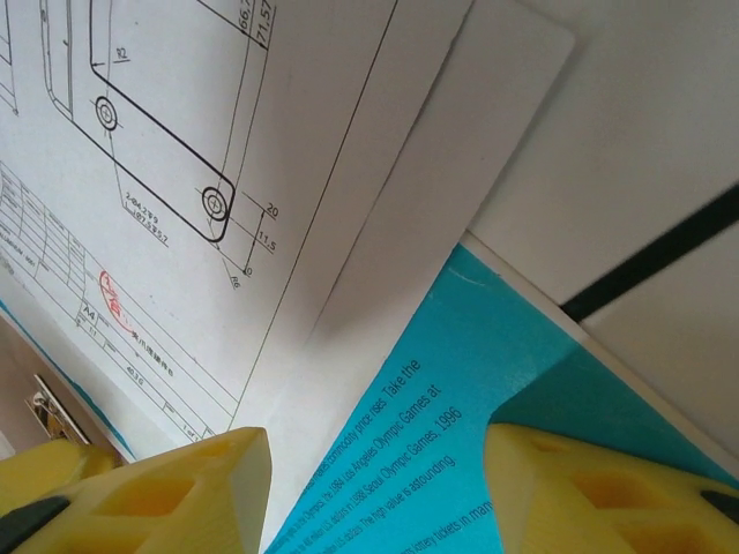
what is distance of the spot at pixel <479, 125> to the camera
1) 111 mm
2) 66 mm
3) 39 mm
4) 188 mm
2)
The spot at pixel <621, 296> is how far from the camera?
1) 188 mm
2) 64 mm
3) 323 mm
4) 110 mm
2)
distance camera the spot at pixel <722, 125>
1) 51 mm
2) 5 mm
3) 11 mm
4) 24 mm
1)
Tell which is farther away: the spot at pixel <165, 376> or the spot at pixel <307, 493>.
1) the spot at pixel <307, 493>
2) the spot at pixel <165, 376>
2)
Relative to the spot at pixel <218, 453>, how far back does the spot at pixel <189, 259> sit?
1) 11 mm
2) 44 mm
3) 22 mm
2)
